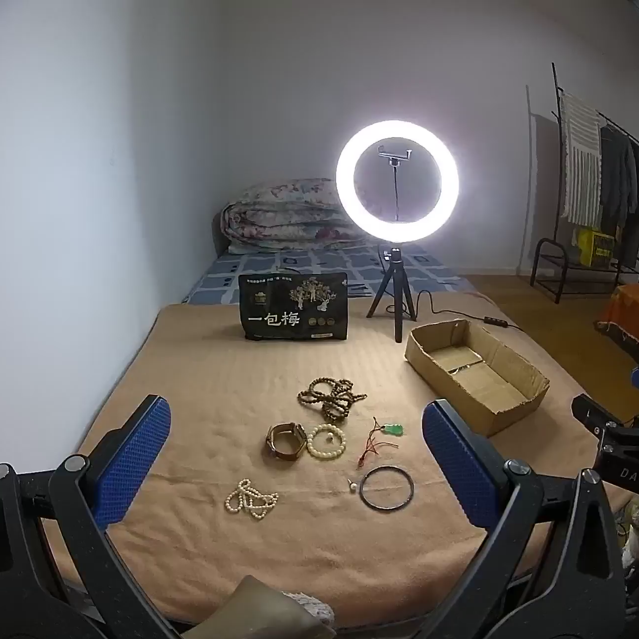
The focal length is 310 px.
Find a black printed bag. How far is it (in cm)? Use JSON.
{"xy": [279, 305], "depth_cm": 64.6}
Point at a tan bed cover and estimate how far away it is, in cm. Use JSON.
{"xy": [378, 567], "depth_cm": 23.7}
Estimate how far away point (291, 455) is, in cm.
37.5
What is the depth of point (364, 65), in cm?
132.3
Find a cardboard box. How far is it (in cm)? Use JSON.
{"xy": [491, 385], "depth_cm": 47.1}
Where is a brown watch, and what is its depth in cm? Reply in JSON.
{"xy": [287, 428], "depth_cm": 41.9}
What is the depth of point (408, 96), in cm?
142.1
